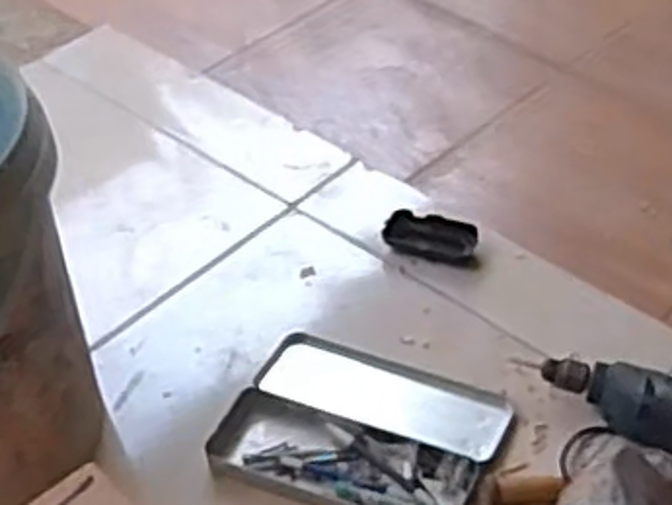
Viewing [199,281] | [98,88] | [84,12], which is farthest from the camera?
[84,12]

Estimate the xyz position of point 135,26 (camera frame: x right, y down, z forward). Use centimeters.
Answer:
(-30.2, -34.5, 185.5)

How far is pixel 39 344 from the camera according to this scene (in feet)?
3.333

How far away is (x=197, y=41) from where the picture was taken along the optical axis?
5.986ft

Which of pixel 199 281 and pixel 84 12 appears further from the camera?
pixel 84 12

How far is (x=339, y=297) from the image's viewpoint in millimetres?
1293

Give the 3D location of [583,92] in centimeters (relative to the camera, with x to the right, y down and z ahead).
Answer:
(35.2, -22.5, 161.3)

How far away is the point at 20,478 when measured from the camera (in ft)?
3.466

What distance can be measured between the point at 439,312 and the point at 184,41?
760mm

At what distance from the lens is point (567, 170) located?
1.512 meters

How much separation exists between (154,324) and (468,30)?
742 millimetres

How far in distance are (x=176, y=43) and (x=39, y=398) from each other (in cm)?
89.9

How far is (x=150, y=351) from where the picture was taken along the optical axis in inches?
49.48

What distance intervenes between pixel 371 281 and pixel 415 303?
0.197 ft

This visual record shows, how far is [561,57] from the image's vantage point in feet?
5.512

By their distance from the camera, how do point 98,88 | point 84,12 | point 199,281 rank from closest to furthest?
1. point 199,281
2. point 98,88
3. point 84,12

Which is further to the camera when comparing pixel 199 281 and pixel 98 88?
pixel 98 88

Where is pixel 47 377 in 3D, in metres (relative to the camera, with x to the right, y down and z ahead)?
(-0.251, 0.112, 1.045)

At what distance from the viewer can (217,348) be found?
1.253 metres

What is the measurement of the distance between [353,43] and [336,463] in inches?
33.23

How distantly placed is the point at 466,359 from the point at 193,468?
305 millimetres

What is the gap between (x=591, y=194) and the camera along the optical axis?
1.483 metres
